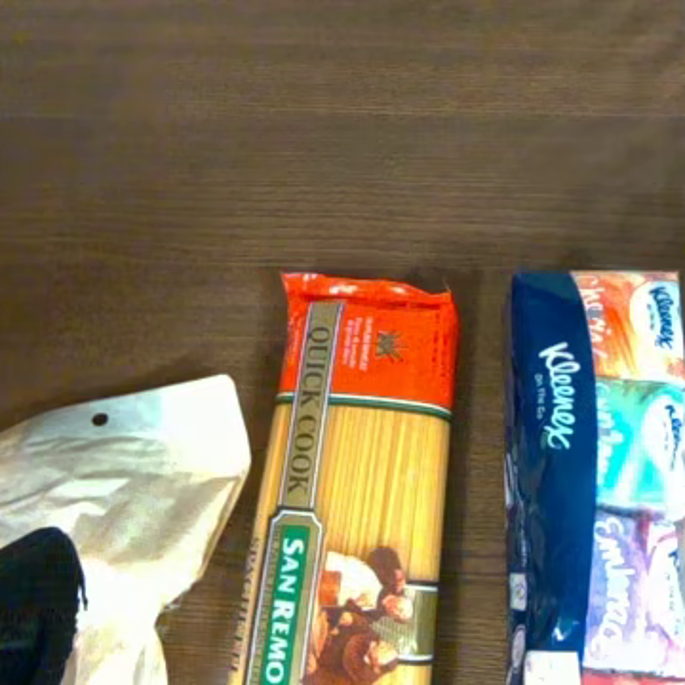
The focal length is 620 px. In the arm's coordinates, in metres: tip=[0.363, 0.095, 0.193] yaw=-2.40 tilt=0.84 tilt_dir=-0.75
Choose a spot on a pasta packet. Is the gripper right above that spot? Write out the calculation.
Pasta packet: at (347, 531)
Spot straight below the gripper: (441, 582)
Offset right in the picture ≈ -0.040 m
Offset up in the picture ≈ 0.020 m
Picture right, in the arm's axes = (cos(yaw), sin(yaw)) = (cos(-2.40), sin(-2.40)) = (-0.737, -0.675)
Picture up, in the arm's axes = (-sin(yaw), cos(yaw)) = (0.675, -0.737)
Move = offset right × picture right + offset up × picture up = -0.040 × (-0.737, -0.675) + 0.020 × (0.675, -0.737) = (0.043, 0.012) m
Goal = tip + move = (0.363, 0.095) + (0.043, 0.012) = (0.406, 0.107) m
Distance to move = √(0.043² + 0.012²) = 0.045 m
Lined up (within 0.02 m)? 0.045 ≥ 0.02, so no
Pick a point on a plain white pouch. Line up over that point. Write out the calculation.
Plain white pouch: at (118, 469)
Spot straight below the gripper: (441, 582)
Offset right in the picture ≈ -0.151 m
Offset up in the picture ≈ 0.049 m
Picture right, in the arm's axes = (cos(yaw), sin(yaw)) = (cos(-2.40), sin(-2.40)) = (-0.737, -0.675)
Picture up, in the arm's axes = (-sin(yaw), cos(yaw)) = (0.675, -0.737)
Move = offset right × picture right + offset up × picture up = -0.151 × (-0.737, -0.675) + 0.049 × (0.675, -0.737) = (0.144, 0.066) m
Goal = tip + move = (0.363, 0.095) + (0.144, 0.066) = (0.507, 0.161) m
Distance to move = √(0.144² + 0.066²) = 0.158 m
Lined up before the move (within 0.02 m)? 0.158 ≥ 0.02, so no
